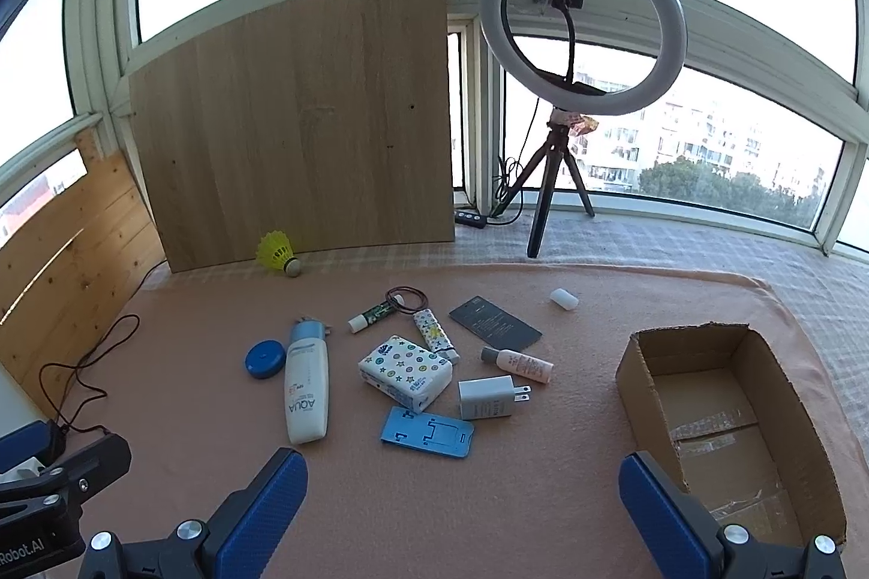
[request] To tow the yellow shuttlecock toward the nearer side edge of the picture, do you pull it right?
[reply] No
[request] Is the list [the yellow shuttlecock, the white charger plug] already sorted by image x from smallest to largest, with x growing rightward?
[reply] Yes
[request] If the yellow shuttlecock were put where the white charger plug is and the white charger plug where the yellow shuttlecock is, would the white charger plug be moving toward the camera?
[reply] No
[request] If a robot cleared objects in order of distance from the camera, farthest first, would the white charger plug be cleared before the yellow shuttlecock?
[reply] No
